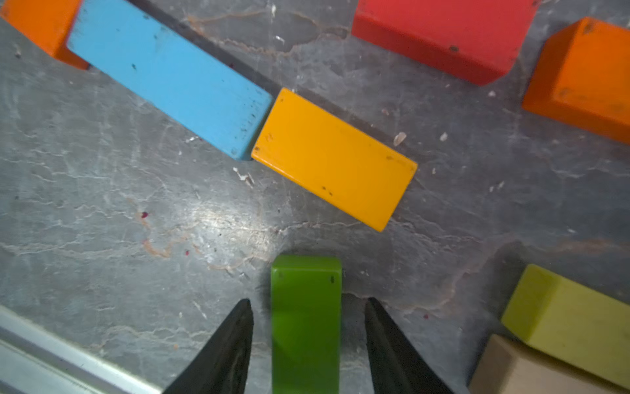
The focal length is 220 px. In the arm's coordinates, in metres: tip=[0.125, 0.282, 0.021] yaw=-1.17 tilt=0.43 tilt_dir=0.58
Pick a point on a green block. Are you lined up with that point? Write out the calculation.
Green block: at (307, 328)
Where the gripper would land: (310, 316)
Offset right in the picture ≈ -0.001 m
Offset up in the picture ≈ -0.003 m
Picture right, in the arm's axes = (cos(yaw), sin(yaw)) = (cos(-1.17), sin(-1.17)) = (0.390, -0.921)
Picture up, in the arm's axes = (-sin(yaw), cos(yaw)) = (0.921, 0.390)
Move = offset right * picture right + offset up * picture up = -0.001 * (0.390, -0.921) + (-0.003) * (0.921, 0.390) = (-0.003, 0.000) m
Goal = tip + move = (0.125, 0.282) + (-0.003, 0.000) = (0.122, 0.282) m
Length of the move = sqrt((-0.003)^2 + 0.000^2) = 0.003 m
Lined up (within 0.02 m)? 0.003 < 0.02, so yes
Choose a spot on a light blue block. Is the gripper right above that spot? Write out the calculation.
Light blue block: at (171, 75)
Where the gripper would land: (310, 316)
Offset right in the picture ≈ -0.058 m
Offset up in the picture ≈ 0.095 m
Picture right, in the arm's axes = (cos(yaw), sin(yaw)) = (cos(-1.17), sin(-1.17)) = (0.390, -0.921)
Picture up, in the arm's axes = (-sin(yaw), cos(yaw)) = (0.921, 0.390)
Move = offset right * picture right + offset up * picture up = -0.058 * (0.390, -0.921) + 0.095 * (0.921, 0.390) = (0.065, 0.090) m
Goal = tip + move = (0.125, 0.282) + (0.065, 0.090) = (0.190, 0.372) m
Length of the move = sqrt(0.065^2 + 0.090^2) = 0.111 m
Lined up (within 0.02 m)? 0.111 >= 0.02, so no
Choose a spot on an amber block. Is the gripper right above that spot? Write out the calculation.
Amber block: at (333, 158)
Where the gripper would land: (310, 316)
Offset right in the picture ≈ 0.009 m
Offset up in the picture ≈ 0.063 m
Picture right, in the arm's axes = (cos(yaw), sin(yaw)) = (cos(-1.17), sin(-1.17)) = (0.390, -0.921)
Picture up, in the arm's axes = (-sin(yaw), cos(yaw)) = (0.921, 0.390)
Move = offset right * picture right + offset up * picture up = 0.009 * (0.390, -0.921) + 0.063 * (0.921, 0.390) = (0.062, 0.016) m
Goal = tip + move = (0.125, 0.282) + (0.062, 0.016) = (0.187, 0.298) m
Length of the move = sqrt(0.062^2 + 0.016^2) = 0.064 m
Lined up (within 0.02 m)? 0.064 >= 0.02, so no
